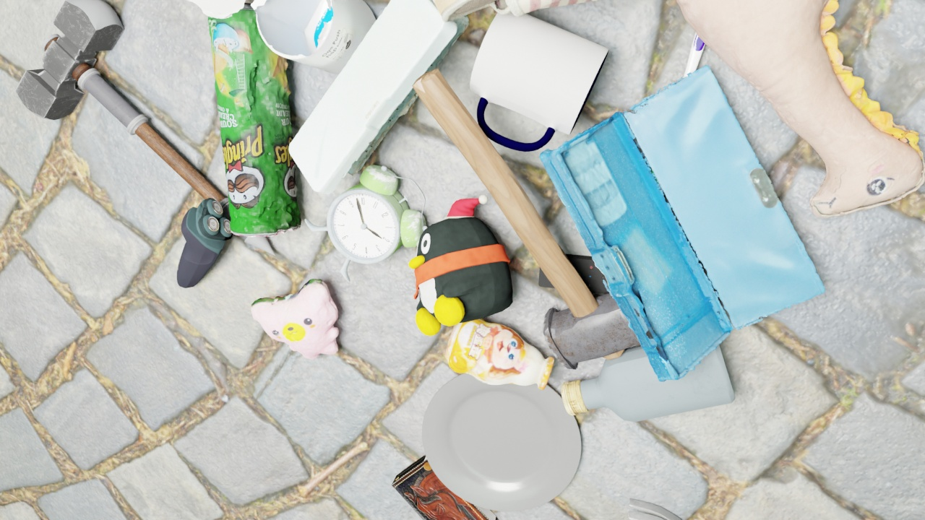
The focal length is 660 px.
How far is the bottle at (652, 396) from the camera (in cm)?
66.6
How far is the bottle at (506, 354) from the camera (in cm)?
68.6
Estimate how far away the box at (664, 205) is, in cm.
59.0
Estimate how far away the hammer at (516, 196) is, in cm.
59.9
